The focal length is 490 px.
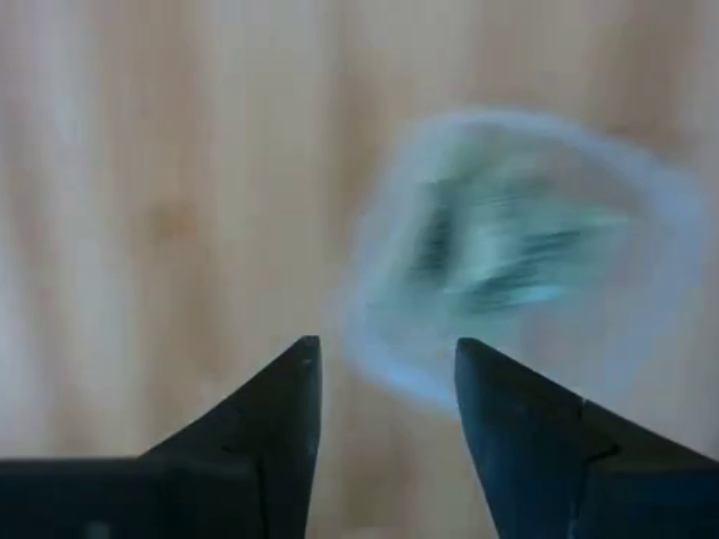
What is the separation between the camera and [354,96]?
173 millimetres

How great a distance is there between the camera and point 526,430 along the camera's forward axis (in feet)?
0.239

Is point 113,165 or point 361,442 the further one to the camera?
point 361,442

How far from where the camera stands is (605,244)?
19.1cm

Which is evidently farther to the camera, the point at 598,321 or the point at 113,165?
the point at 598,321

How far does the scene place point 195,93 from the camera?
0.564 feet

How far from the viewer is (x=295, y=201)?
7.26 inches

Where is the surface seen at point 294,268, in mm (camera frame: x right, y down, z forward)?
(-26, 0, 193)

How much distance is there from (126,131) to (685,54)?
0.200m

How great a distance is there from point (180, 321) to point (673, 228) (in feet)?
0.655

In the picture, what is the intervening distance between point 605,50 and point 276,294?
14.9cm

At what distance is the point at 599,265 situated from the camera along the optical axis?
19.4cm

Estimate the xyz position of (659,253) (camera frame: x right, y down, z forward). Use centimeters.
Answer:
(11.8, -0.6, 19.3)

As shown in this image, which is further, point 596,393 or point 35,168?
point 596,393

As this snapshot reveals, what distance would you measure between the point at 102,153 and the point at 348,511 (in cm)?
19.1

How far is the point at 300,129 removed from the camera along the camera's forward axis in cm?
17.6

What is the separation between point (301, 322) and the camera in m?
0.200

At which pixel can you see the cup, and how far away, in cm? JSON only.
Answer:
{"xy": [522, 255], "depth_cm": 19.2}
